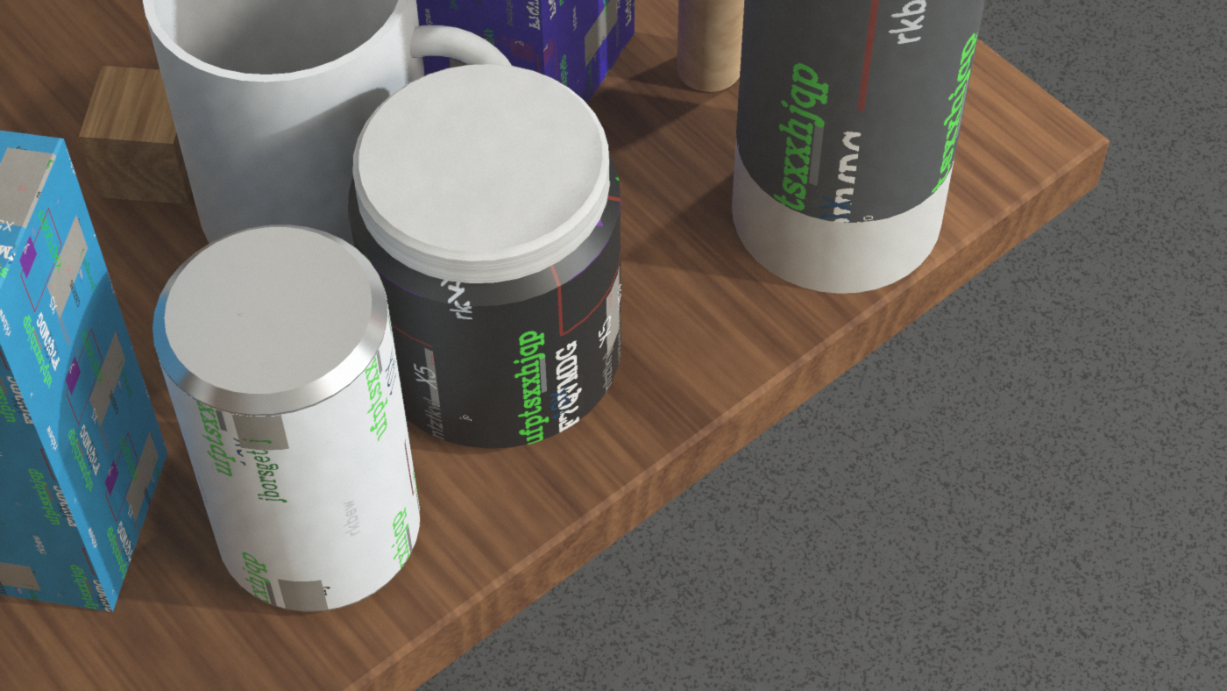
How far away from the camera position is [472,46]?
696 millimetres

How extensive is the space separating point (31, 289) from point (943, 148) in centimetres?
30.2

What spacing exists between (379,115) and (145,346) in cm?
14.0

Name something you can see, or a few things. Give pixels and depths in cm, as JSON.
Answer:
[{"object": "jar", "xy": [492, 251], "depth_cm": 63.0}, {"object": "mug", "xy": [289, 118], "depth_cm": 68.0}]

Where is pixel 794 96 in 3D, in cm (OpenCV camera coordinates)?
(5.8, -7.9, 67.8)

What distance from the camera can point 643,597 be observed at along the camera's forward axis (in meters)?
1.38

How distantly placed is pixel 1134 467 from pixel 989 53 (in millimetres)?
674

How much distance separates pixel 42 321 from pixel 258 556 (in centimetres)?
10.8

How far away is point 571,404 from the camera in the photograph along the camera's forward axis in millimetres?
703

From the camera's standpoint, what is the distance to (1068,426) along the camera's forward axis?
1448 mm

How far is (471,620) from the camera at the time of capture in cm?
69.0

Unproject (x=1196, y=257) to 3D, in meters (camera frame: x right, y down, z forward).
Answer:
(0.418, -0.063, 1.530)

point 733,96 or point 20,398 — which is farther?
point 733,96

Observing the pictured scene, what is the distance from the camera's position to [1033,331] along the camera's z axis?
1.49 metres

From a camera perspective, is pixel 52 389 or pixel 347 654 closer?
pixel 52 389

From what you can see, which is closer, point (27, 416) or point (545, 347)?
point (27, 416)

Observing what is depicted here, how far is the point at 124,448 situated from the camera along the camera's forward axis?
26.36 inches

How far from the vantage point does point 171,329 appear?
0.59 m
